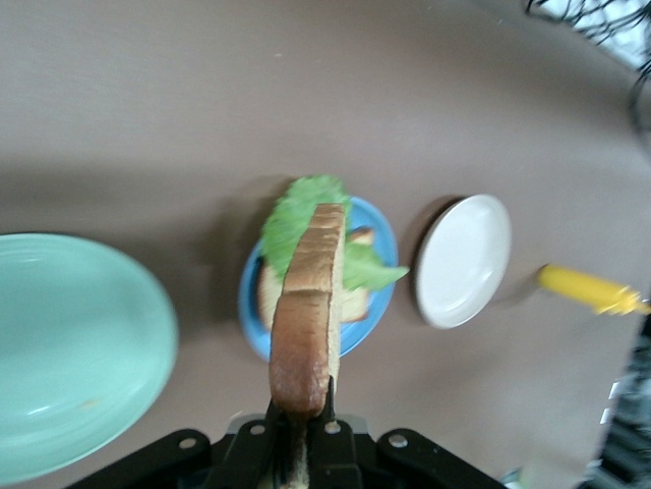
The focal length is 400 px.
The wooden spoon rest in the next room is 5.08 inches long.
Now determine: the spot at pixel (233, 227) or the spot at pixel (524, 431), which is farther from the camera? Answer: spot at pixel (524, 431)
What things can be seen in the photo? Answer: There is a mint-green plate, a blue plate with bread and lettuce, a small white dish, a yellow object, a slice of bread in a black gripper, and some dark cables.
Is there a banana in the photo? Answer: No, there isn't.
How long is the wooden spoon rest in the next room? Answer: 5.08 inches
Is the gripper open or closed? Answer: The gripper is closed on a slice of bread.
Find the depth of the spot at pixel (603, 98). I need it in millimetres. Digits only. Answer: 682
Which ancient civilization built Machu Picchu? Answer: Machu Picchu was built by the Inca in the 15th century.
